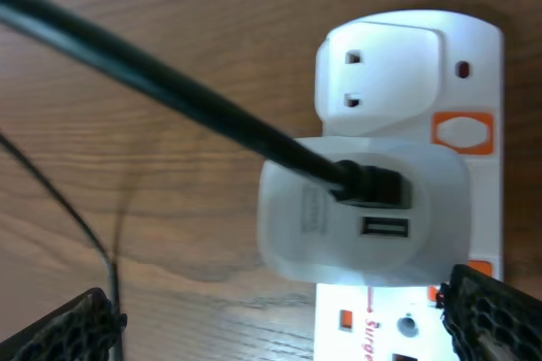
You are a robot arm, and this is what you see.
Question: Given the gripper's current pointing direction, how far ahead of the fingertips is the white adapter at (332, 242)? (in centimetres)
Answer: 1.6 centimetres

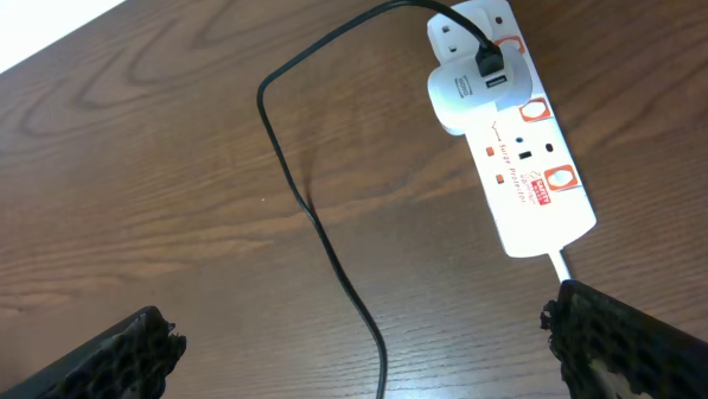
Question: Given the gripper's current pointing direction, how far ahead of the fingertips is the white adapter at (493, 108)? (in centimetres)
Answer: 19.1 centimetres

